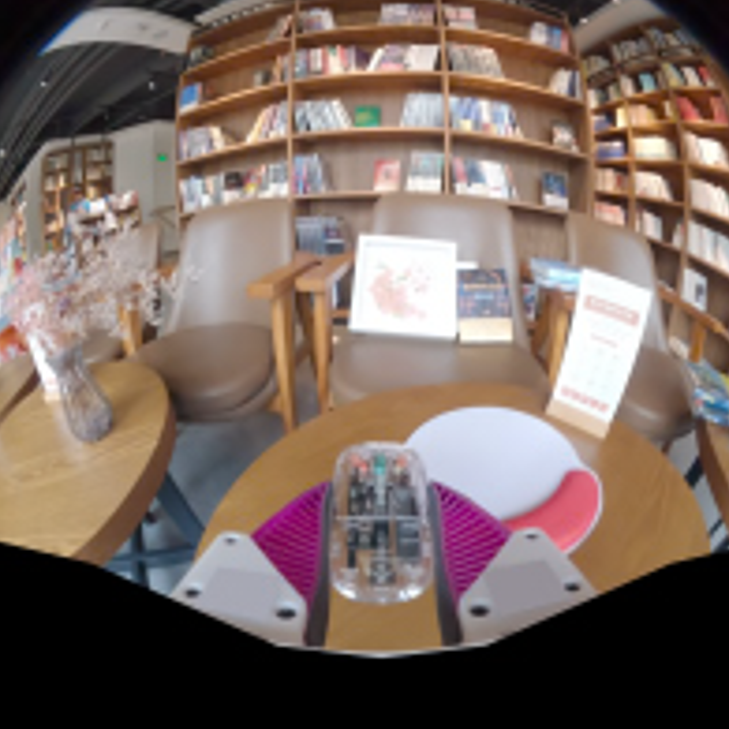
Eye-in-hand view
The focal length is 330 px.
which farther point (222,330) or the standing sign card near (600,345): point (222,330)
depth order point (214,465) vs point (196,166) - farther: point (196,166)
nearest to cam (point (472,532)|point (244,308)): point (472,532)
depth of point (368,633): 194 mm
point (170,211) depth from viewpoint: 4713 mm
